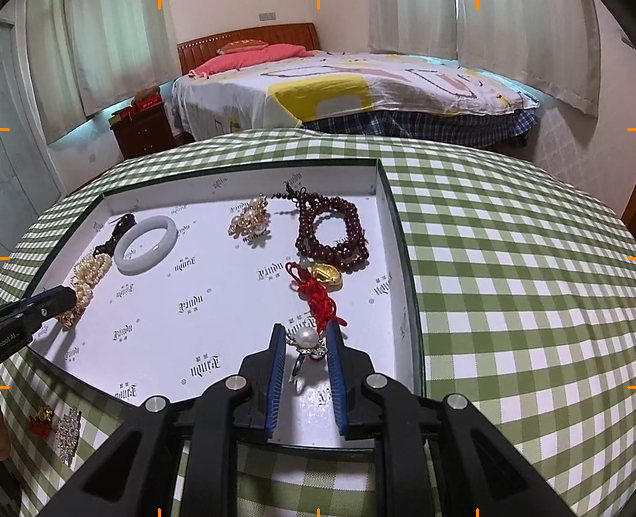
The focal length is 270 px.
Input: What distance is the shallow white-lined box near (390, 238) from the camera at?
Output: Looks like 16.6 centimetres.
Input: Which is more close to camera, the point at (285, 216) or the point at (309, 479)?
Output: Should be the point at (309, 479).
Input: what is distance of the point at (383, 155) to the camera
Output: Depth: 28.8 centimetres.
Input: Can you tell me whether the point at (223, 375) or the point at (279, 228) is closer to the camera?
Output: Pretty sure it's the point at (223, 375).
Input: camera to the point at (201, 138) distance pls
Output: The point at (201, 138) sits about 112.7 centimetres away.
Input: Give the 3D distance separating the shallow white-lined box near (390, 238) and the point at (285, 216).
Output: Straight line: 9.4 centimetres.
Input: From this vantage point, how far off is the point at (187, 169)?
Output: About 32.9 centimetres from the camera.
